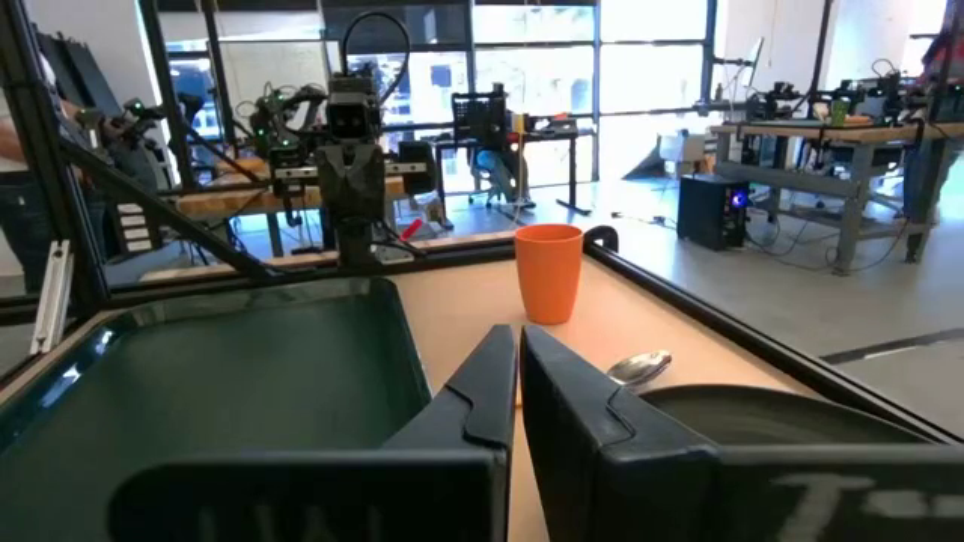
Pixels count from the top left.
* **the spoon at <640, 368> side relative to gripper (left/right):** right
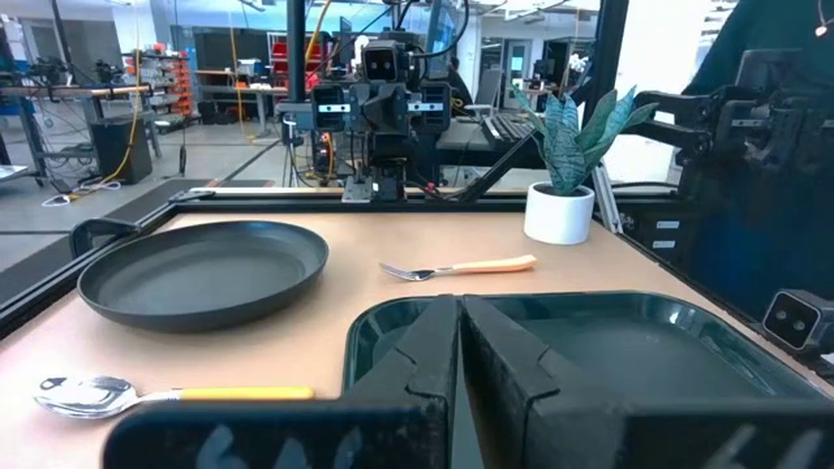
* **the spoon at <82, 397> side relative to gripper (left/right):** left
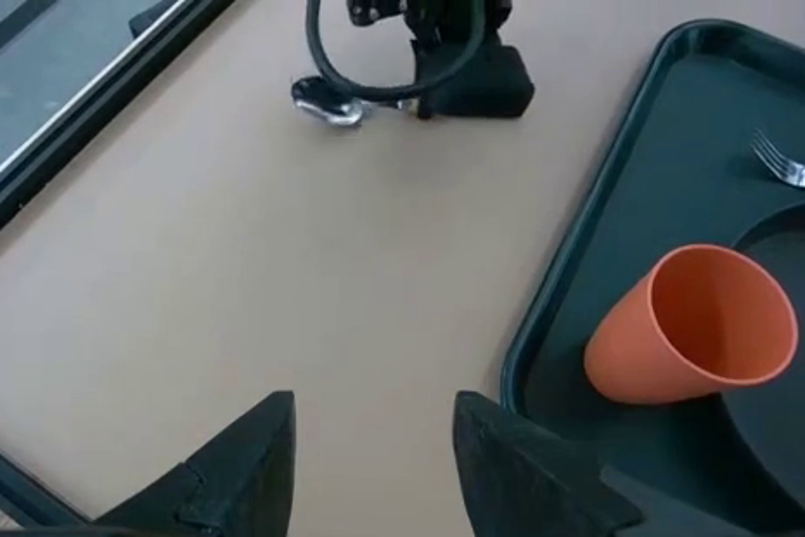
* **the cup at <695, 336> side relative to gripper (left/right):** right
